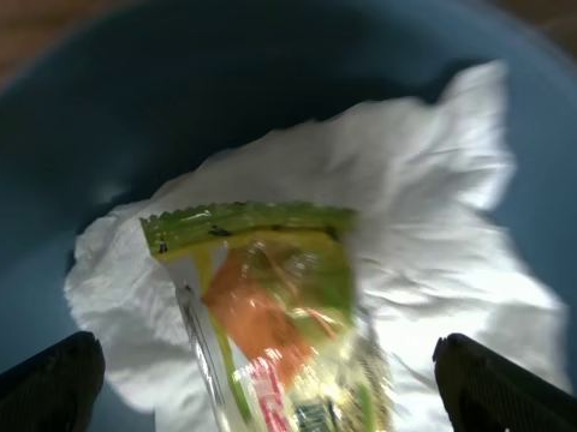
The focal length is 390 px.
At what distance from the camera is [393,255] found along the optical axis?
11.9 cm

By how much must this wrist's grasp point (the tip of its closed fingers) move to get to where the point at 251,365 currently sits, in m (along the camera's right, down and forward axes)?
(-0.005, 0.010, 0.018)

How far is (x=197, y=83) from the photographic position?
4.22 inches

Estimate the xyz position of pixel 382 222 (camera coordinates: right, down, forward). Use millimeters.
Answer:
(28, 2, 118)

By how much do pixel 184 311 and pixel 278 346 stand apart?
0.095 feet

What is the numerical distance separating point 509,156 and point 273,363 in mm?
90

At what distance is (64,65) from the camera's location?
0.089 meters

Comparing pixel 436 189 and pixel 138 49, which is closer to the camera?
pixel 138 49

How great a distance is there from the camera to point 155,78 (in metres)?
0.102

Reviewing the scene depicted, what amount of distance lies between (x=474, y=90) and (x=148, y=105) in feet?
0.289

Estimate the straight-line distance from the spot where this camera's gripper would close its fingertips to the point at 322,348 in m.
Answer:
0.026

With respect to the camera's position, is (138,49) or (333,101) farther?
(333,101)

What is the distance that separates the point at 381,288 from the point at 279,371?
0.128ft

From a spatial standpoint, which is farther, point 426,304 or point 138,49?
point 426,304

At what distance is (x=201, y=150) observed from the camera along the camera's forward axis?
0.404 feet

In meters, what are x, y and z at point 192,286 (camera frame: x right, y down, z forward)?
(-0.028, 0.020, 0.112)

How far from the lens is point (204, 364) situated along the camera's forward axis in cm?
11.2

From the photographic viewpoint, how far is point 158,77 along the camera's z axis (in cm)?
10.2

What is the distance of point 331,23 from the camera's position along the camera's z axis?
0.099 metres

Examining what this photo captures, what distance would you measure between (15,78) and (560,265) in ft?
0.504

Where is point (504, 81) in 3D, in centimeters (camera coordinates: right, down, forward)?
(5.4, -3.4, 10.0)

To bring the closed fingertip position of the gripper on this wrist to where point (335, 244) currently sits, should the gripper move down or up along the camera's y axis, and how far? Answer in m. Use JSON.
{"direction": "up", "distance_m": 0.026}

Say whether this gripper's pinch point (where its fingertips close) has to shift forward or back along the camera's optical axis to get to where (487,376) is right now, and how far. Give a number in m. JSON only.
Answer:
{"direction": "back", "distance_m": 0.018}

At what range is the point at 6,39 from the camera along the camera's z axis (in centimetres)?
12.6
